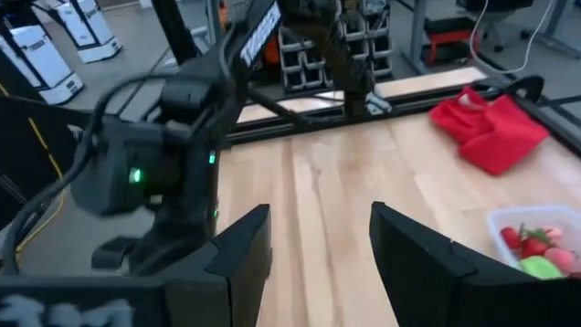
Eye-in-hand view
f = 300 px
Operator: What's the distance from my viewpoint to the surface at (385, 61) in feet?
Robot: 7.5 feet.
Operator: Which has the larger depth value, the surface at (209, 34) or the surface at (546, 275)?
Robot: The surface at (209, 34).
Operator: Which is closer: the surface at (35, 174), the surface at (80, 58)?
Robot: The surface at (35, 174).
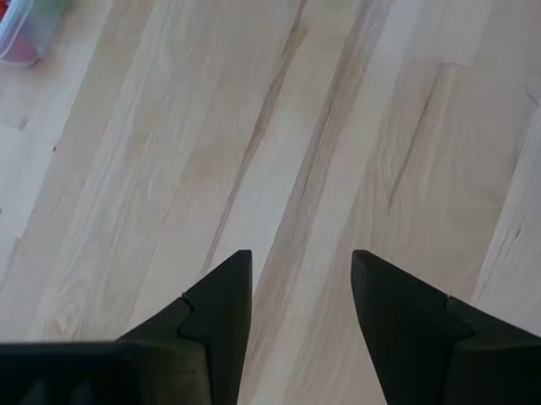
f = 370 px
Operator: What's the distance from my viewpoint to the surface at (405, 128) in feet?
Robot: 0.9 feet.
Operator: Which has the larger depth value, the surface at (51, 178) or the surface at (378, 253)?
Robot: The surface at (51, 178).
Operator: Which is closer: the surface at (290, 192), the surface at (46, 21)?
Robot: The surface at (290, 192).
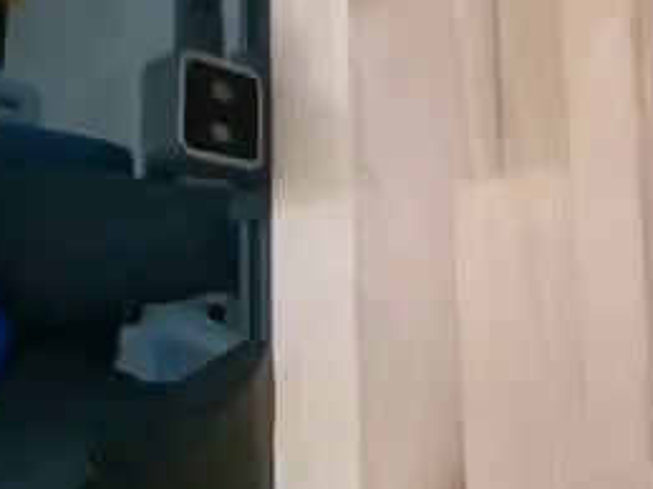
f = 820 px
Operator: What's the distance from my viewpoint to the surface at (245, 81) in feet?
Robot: 1.2 feet.
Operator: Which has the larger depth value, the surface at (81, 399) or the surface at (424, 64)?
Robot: The surface at (81, 399).
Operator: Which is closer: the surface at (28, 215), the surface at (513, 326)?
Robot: The surface at (513, 326).
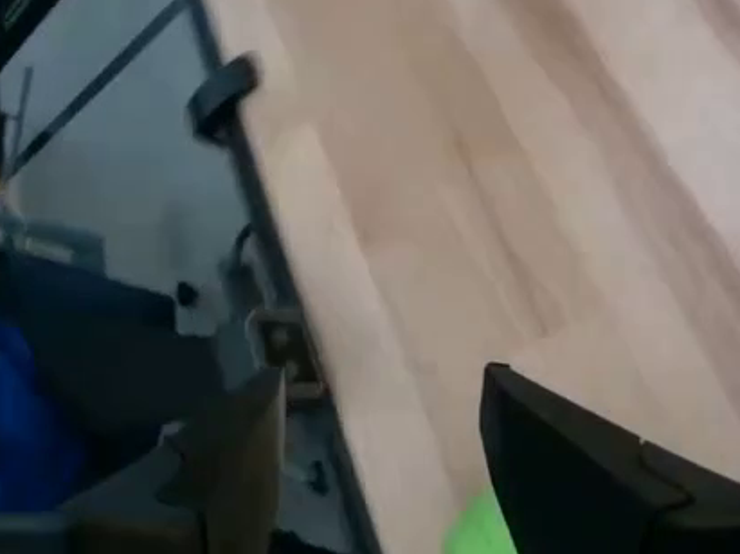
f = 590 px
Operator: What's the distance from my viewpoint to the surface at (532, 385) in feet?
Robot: 0.3 feet.
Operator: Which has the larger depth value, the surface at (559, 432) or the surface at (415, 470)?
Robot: The surface at (415, 470).
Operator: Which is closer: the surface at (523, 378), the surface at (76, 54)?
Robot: The surface at (523, 378).
